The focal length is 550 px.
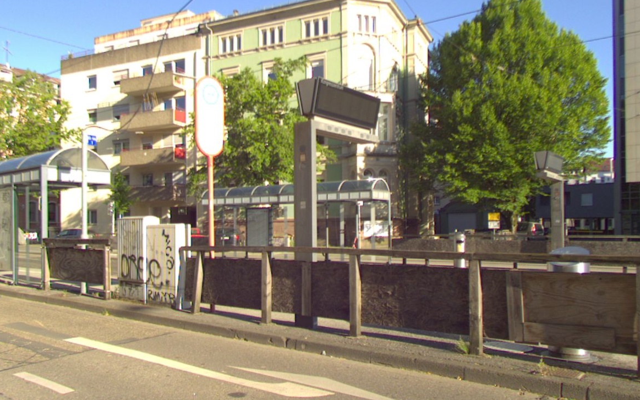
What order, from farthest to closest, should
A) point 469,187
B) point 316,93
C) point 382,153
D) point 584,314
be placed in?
1. point 382,153
2. point 469,187
3. point 316,93
4. point 584,314

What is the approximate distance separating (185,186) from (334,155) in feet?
39.5

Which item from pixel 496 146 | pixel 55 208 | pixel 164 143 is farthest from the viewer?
pixel 55 208

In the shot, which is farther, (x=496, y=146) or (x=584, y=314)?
(x=496, y=146)

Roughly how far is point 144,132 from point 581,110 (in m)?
29.9

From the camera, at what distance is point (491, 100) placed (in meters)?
29.8

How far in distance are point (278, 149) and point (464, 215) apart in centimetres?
2683

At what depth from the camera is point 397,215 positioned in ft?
117

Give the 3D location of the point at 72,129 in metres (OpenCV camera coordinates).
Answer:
(-21.17, -5.87, 45.49)

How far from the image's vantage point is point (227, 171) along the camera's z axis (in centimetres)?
3364

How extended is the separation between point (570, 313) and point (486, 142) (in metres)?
32.2

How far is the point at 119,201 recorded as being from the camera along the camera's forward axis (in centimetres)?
3790

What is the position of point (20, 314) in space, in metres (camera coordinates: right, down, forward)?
(-5.00, 1.85, 8.68)

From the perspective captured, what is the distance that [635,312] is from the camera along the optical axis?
493cm

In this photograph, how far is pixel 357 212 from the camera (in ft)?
67.5

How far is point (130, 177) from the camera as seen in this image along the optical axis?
1685 inches

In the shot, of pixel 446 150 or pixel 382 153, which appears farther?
pixel 382 153

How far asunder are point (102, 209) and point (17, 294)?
116 feet

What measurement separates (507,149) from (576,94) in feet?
21.1

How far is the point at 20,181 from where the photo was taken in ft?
38.0

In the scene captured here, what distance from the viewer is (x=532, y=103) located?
96.1 ft

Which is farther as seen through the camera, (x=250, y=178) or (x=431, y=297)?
(x=250, y=178)

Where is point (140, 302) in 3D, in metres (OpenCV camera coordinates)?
(-3.03, 1.69, 8.96)
